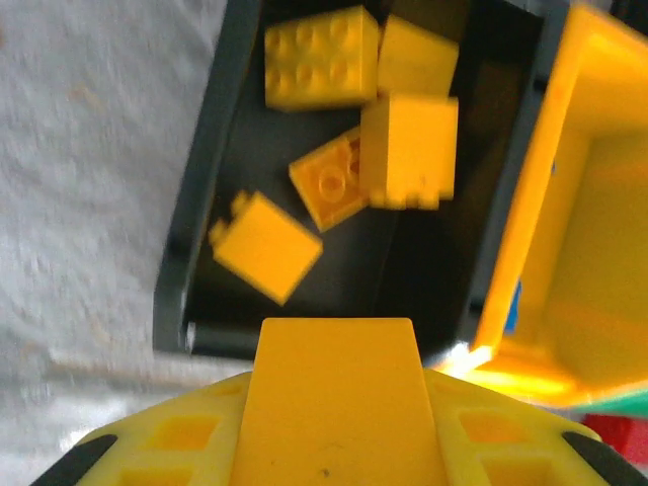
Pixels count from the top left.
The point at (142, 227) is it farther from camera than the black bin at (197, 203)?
Yep.
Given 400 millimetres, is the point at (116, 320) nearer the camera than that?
Yep.
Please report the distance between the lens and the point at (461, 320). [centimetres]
About 15.5 centimetres.
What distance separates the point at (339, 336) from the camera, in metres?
About 0.079 metres.
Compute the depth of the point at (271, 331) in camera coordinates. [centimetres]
About 8.0 centimetres.
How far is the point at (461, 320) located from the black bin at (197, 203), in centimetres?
About 10.7 centimetres.
